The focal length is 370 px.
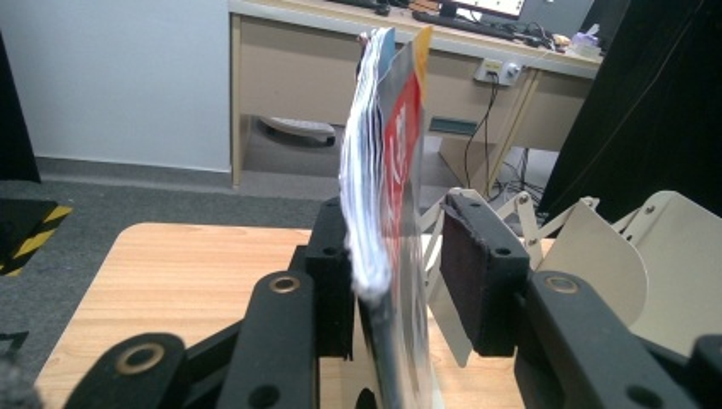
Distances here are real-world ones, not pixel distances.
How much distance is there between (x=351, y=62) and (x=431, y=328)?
120.5 cm

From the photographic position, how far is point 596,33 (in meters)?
1.94

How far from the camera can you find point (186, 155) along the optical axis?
1481 mm

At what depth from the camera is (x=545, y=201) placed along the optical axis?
156.0 cm

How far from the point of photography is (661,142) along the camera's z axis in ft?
4.34

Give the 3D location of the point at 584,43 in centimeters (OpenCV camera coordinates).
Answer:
(107.1, -77.4, 175.9)

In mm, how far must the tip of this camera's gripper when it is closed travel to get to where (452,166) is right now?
2102

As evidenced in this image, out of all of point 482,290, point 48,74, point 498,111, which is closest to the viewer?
point 482,290

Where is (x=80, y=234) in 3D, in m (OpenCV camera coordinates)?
(-0.932, 0.098, 1.216)

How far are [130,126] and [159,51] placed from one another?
322 mm

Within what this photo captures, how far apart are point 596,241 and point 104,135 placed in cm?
161.7

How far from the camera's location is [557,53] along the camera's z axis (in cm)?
151.6

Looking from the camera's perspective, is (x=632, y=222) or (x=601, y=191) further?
(x=601, y=191)

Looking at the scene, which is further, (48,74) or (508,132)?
(508,132)

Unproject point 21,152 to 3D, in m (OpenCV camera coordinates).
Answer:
(-0.937, -0.144, 1.010)

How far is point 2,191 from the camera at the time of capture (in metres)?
1.31

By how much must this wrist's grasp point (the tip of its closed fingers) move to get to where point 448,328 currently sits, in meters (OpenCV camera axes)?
(0.068, 0.103, 0.217)

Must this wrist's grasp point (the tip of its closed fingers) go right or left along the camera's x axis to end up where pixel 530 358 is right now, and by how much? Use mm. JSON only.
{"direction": "right", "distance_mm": 23}

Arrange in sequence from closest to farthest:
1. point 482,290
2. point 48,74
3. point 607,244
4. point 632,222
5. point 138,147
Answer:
point 482,290 < point 607,244 < point 632,222 < point 48,74 < point 138,147

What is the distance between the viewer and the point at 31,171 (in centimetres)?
104.5

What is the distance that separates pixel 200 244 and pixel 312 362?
39.2 cm

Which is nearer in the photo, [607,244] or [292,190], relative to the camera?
[607,244]

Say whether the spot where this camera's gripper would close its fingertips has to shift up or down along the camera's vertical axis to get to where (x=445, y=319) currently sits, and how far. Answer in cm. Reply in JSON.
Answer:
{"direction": "down", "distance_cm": 9.7}

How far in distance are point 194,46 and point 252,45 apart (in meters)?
0.19

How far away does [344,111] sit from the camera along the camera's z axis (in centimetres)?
149.5

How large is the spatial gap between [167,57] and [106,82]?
0.24 metres

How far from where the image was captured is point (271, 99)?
4.648ft
